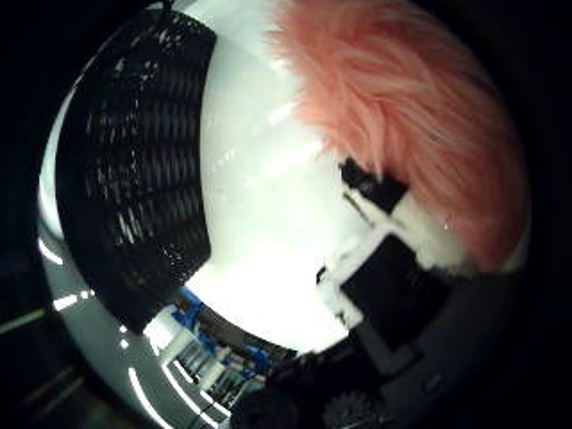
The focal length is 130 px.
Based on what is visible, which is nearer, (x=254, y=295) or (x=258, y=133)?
(x=258, y=133)

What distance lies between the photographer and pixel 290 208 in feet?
0.325

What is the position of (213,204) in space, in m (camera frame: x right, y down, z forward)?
(-0.073, -0.007, 0.129)

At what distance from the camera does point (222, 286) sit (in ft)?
0.625

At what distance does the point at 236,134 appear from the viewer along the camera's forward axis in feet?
0.307

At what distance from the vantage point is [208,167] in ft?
0.379

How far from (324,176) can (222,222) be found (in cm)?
10.9

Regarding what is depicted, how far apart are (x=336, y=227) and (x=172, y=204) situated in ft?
0.448

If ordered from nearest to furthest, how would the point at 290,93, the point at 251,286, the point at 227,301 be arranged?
1. the point at 290,93
2. the point at 251,286
3. the point at 227,301

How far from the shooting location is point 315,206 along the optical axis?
0.092 m

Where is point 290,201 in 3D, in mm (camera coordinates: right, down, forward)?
(4, -7, 97)

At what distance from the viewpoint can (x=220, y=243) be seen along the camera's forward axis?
148 mm

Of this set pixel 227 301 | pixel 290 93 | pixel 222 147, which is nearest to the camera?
pixel 290 93

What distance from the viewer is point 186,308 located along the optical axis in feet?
10.684

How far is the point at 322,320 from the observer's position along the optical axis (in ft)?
0.446

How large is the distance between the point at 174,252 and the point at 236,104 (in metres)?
0.143

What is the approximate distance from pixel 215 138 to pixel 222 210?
6.8 centimetres

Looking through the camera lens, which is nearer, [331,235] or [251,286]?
[331,235]

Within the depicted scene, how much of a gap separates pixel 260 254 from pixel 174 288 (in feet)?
0.337

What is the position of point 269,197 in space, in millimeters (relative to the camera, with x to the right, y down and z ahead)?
(-12, -10, 103)

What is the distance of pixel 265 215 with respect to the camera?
0.359 ft

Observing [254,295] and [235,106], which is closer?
[235,106]

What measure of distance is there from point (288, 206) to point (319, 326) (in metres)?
0.172
